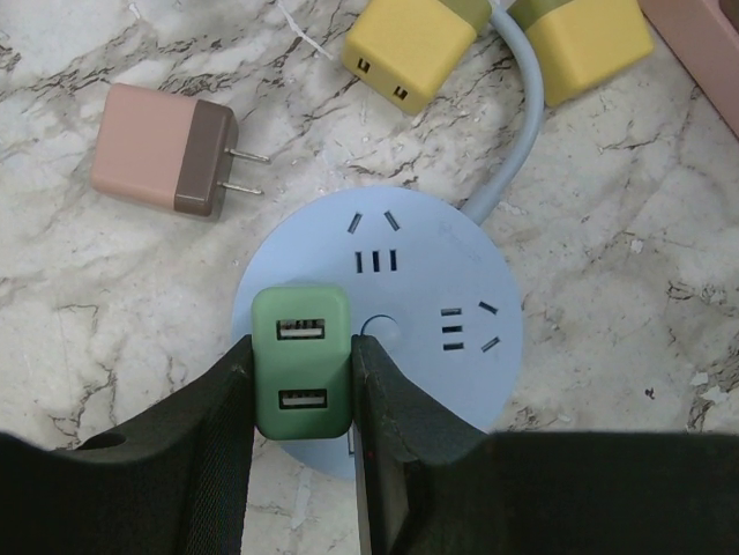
Tell me the distance between the camera and the spot at <737, 215>. [mm]
approximately 239mm
Tell me the distance between the camera and the spot at <268, 75>. [mm]
approximately 203mm
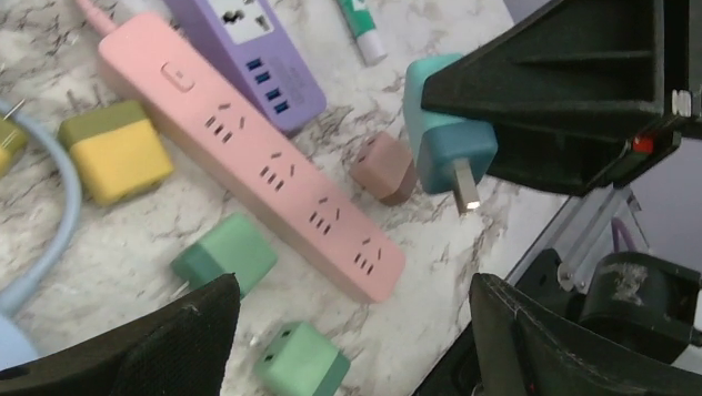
Tell me the distance between the camera and the spot at <657, 10>. [mm]
approximately 165mm
Tell me the distance between the camera and the spot at <522, 47>. [mm]
approximately 181mm
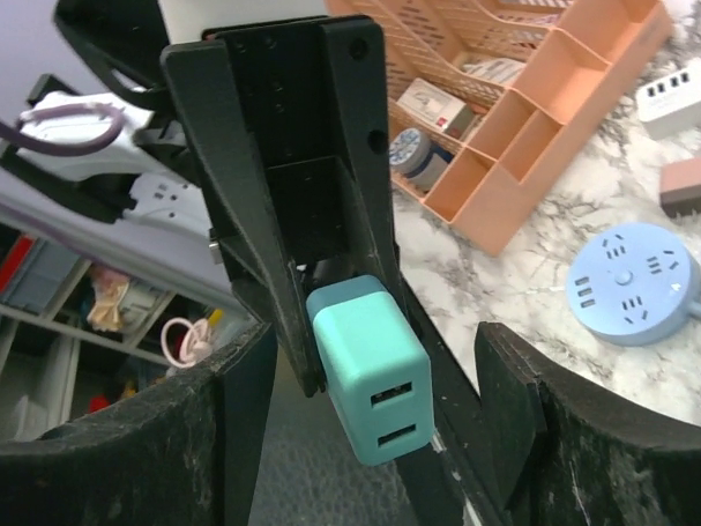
Tell me the distance between the camera and the spot at <692, 283>. [mm]
approximately 376mm
Tell me the distance between the camera and the spot at <246, 480>. [mm]
approximately 116mm
